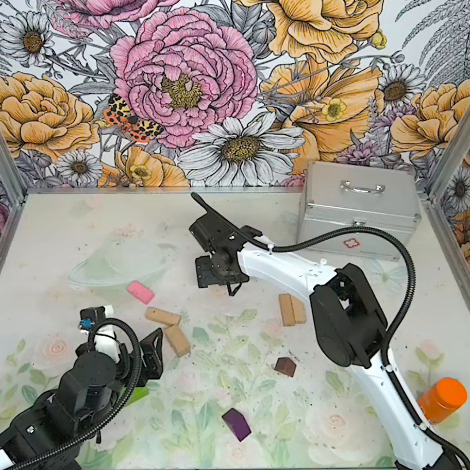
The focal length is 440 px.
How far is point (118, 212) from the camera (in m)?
1.222
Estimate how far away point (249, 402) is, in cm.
86.6
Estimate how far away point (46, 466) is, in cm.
54.7
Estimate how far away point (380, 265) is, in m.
1.078
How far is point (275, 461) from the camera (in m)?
0.799
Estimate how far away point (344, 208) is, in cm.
99.3
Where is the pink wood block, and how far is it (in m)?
(144, 294), 1.014 m
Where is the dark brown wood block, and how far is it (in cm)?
(284, 365), 89.8 cm
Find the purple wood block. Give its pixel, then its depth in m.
(236, 421), 0.830 m
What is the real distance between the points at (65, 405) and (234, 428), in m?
0.363
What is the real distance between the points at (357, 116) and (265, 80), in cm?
25.9
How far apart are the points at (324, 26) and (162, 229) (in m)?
0.611
